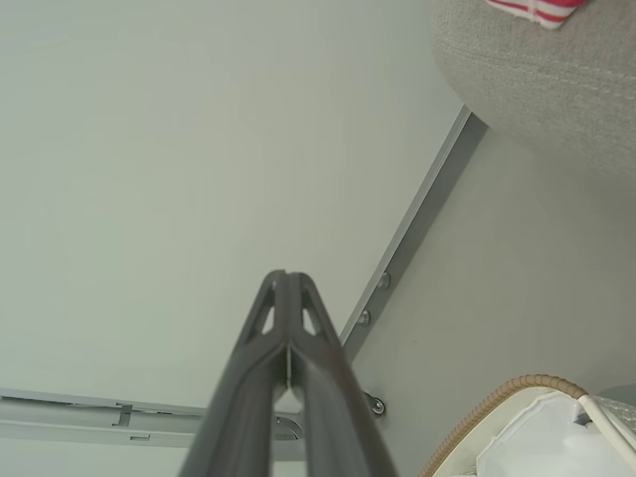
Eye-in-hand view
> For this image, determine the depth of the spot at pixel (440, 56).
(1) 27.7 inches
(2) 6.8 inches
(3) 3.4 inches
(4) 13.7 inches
(4)
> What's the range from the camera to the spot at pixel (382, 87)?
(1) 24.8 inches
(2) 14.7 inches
(1)
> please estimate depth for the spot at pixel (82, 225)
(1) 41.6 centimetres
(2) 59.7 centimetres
(2)
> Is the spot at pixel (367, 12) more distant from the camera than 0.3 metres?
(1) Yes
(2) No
(1)
